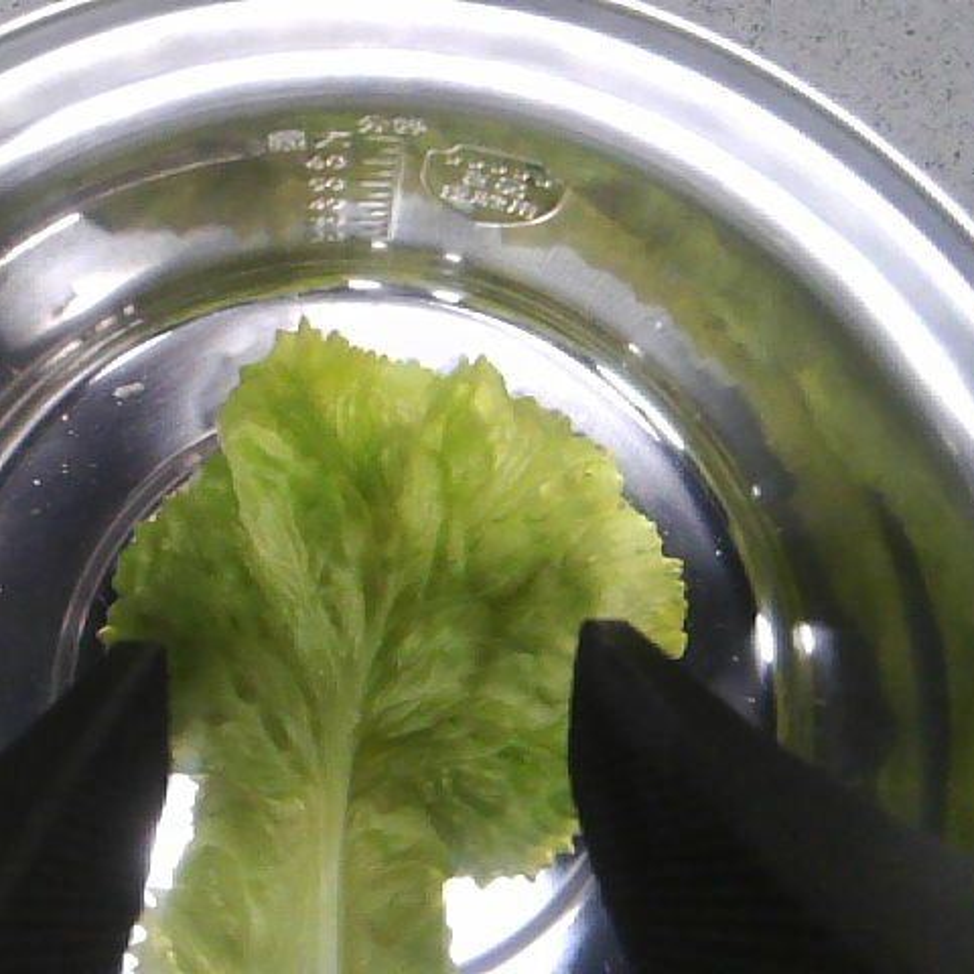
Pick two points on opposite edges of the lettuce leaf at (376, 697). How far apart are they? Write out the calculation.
Actual span ≈ 10.9 cm
Edges: (137, 534), (573, 831)
Apparent span = √((573 − 137)² + (831 − 534)²) = 528 px
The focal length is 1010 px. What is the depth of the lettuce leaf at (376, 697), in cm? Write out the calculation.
Distance from the camera = focal length × actual span ÷ apparent span = 1010 × 10.9 ÷ 528 = 20.9 cm
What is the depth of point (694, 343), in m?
0.20
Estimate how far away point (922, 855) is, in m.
0.07
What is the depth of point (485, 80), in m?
0.17
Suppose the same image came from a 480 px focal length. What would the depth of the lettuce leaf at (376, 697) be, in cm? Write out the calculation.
Distance from the camera = focal length × actual span ÷ apparent span = 480 × 10.9 ÷ 528 = 9.9 cm
